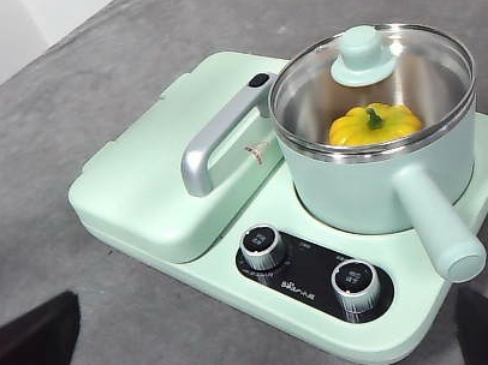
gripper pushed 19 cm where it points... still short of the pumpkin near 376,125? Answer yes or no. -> yes
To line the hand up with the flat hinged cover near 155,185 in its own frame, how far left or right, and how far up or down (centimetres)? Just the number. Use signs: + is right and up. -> -10.0, -11.1
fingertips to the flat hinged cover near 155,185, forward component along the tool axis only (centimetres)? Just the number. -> 34.7
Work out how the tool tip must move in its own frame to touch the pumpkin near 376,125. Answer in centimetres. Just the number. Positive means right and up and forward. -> +8.6, -4.3, +30.4
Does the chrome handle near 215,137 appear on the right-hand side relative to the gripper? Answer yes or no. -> no
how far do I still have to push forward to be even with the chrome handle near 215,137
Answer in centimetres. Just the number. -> 33.9
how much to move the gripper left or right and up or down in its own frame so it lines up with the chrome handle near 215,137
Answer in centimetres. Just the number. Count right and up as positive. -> -4.4, -6.3
